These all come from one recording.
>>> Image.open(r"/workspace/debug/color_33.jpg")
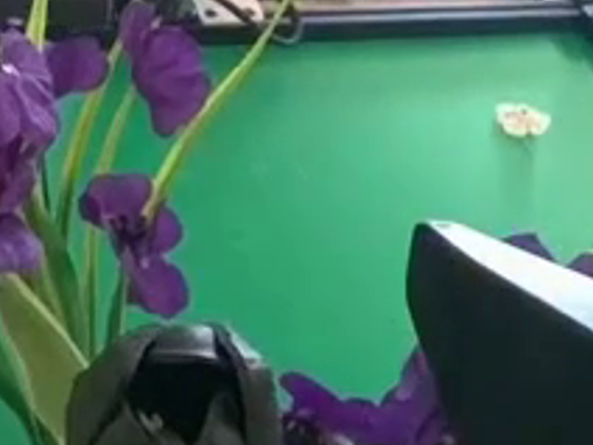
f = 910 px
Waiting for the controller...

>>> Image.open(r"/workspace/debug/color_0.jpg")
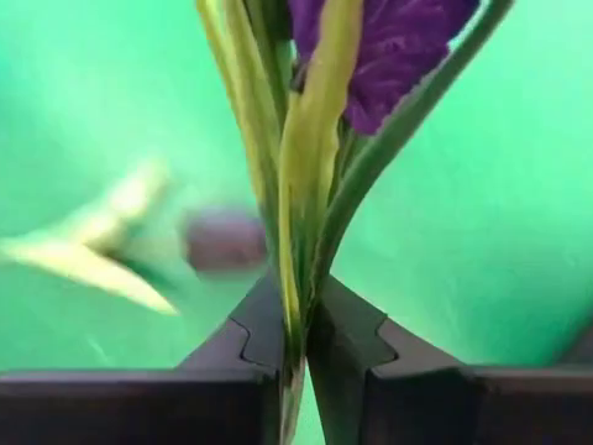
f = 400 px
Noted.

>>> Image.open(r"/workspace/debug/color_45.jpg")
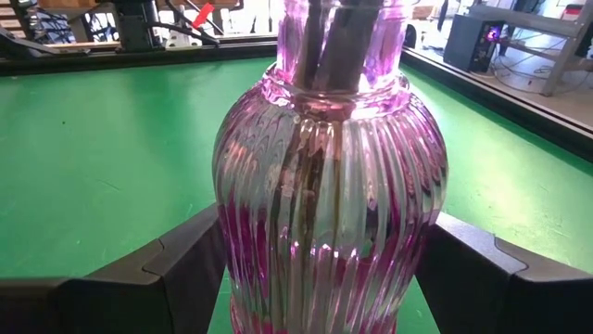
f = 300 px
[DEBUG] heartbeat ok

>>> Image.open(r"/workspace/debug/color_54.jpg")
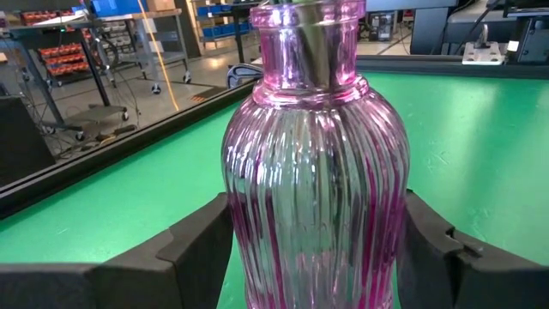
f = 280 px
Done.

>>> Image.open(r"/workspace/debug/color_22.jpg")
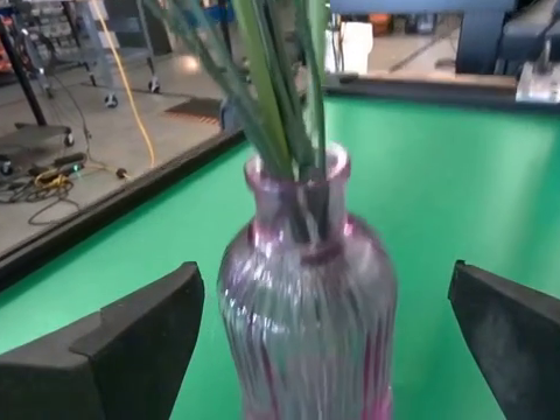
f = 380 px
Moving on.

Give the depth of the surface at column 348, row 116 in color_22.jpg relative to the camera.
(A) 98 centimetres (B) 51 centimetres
B
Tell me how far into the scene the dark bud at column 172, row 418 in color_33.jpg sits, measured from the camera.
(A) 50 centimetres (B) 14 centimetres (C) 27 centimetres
B
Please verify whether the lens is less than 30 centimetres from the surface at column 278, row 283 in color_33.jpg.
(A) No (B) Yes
A
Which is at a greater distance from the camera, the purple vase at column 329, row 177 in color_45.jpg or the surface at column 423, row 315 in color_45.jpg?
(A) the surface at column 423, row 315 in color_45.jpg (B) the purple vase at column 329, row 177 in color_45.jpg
A
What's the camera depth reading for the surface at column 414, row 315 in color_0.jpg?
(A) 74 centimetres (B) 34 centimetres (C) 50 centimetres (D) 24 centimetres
D
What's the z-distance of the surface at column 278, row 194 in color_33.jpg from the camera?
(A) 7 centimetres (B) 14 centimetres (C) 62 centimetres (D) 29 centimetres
C
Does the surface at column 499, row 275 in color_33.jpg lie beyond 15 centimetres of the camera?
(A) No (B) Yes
A
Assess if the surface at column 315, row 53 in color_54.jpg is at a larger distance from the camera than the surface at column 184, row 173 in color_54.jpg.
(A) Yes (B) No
B
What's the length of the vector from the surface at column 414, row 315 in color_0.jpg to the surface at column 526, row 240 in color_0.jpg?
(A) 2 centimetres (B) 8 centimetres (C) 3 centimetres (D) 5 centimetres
B
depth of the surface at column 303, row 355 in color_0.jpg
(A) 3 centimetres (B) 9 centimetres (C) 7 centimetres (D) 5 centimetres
B
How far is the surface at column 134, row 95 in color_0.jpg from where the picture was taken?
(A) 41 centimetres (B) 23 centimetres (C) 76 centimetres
B
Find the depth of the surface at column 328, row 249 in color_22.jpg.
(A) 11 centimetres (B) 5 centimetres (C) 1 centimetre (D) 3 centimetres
A
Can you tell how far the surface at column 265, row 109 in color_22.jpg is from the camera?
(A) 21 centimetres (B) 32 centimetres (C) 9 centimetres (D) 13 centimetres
C
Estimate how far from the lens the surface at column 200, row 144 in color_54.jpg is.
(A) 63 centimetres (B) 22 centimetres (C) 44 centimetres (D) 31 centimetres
D
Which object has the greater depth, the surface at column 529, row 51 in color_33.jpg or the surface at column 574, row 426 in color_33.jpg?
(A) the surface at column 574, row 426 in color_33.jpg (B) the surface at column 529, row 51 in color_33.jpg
B
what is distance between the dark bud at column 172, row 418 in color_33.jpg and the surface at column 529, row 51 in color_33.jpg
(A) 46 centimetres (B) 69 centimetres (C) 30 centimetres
B
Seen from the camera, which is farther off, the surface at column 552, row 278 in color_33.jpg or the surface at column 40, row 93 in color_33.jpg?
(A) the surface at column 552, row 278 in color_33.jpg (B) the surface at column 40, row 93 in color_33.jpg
B
